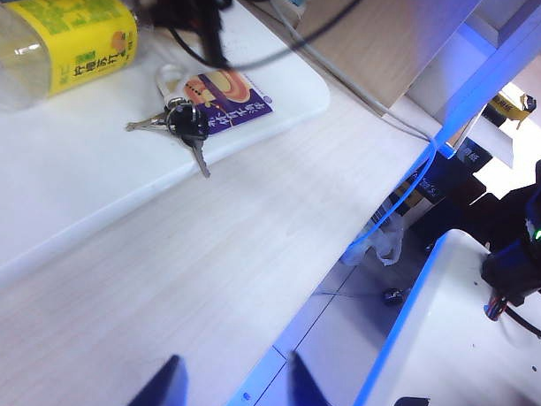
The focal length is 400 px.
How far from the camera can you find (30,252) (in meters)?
0.245

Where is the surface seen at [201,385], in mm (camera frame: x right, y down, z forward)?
(-51, 133, 295)

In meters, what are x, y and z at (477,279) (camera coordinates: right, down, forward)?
(0.249, 0.093, 0.482)

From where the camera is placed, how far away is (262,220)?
412 mm

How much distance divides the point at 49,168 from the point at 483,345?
1.440 ft

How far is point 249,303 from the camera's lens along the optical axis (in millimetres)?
351

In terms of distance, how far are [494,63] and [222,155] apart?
0.515 meters

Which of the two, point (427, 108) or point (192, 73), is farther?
point (427, 108)

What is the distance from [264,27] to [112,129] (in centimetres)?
29.0

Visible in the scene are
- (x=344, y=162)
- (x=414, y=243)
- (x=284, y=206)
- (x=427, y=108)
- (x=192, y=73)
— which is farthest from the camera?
(x=414, y=243)

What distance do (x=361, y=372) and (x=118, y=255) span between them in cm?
112.0

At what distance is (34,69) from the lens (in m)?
0.276

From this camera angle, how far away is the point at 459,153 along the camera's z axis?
123.3 centimetres

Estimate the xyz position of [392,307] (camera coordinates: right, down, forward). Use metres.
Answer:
(0.448, 0.382, 1.465)

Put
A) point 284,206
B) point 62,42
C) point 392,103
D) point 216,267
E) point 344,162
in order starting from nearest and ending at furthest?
point 62,42, point 216,267, point 284,206, point 344,162, point 392,103

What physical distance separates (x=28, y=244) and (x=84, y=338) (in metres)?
0.079

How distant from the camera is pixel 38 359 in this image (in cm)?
26.2

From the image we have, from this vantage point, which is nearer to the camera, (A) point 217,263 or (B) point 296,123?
(A) point 217,263

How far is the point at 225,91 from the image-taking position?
0.406 m

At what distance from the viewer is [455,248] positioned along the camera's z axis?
502 millimetres

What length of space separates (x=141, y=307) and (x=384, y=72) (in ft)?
1.638

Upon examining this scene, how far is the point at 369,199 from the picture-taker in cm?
51.0

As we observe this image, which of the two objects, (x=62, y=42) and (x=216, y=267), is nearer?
(x=62, y=42)
